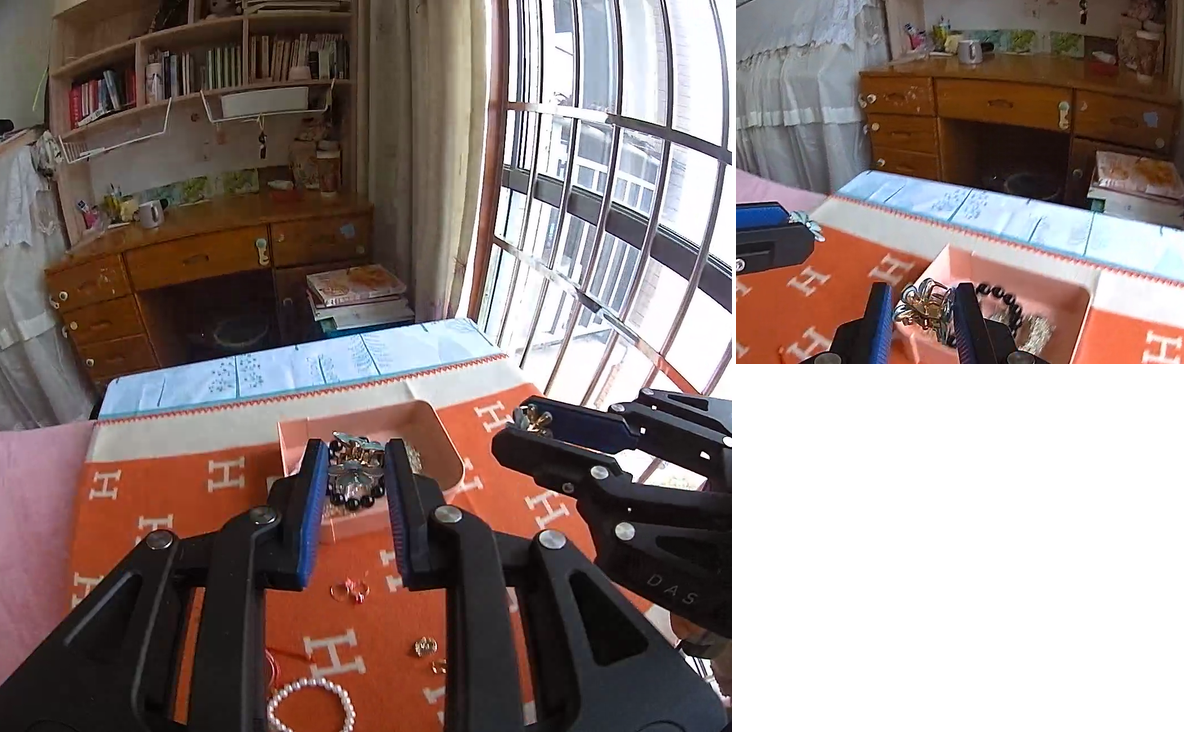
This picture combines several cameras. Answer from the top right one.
### Which sits closer to the camera, pixel 801,329 or pixel 818,218, in this frame? Tell me briefly.
Pixel 801,329, by the look of it.

### What is the distance between the camera and the tray at 1080,294? Round it. Tell me briefly.
Depth: 32 centimeters.

### How much is the distance from pixel 858,134 to the tray at 1080,294? Round it. Answer in a sentence.
It comes to 137 centimeters.

### If I'm looking through this camera, how far away is pixel 792,270? Round it. Tell me briefly.
About 41 centimeters from the camera.

### Has pixel 858,134 got more than 370 centimeters of space between it and the camera? Answer yes or no.
No

### In this picture, how far from the camera is pixel 1022,163? Round it. Tell me briefly.
Depth: 148 centimeters.

